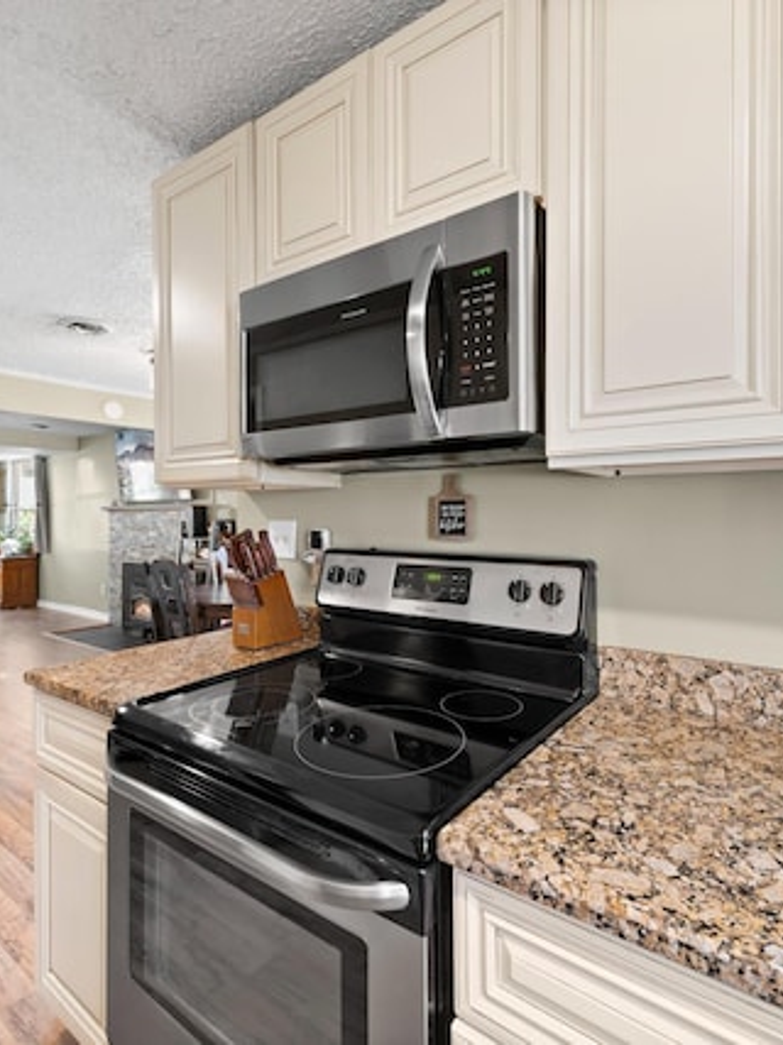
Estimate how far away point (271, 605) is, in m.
1.703
